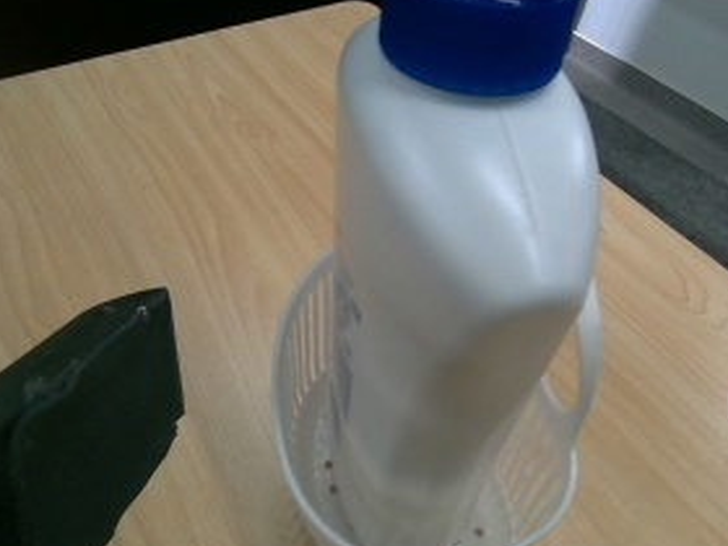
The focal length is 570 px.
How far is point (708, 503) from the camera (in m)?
0.27
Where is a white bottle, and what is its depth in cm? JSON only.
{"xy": [458, 274], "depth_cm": 10.4}
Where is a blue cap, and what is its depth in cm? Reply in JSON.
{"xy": [482, 22], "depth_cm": 9.9}
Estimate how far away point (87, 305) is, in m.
0.32
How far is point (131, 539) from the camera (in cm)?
24.0
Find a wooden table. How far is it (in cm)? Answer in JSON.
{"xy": [24, 196], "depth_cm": 36.8}
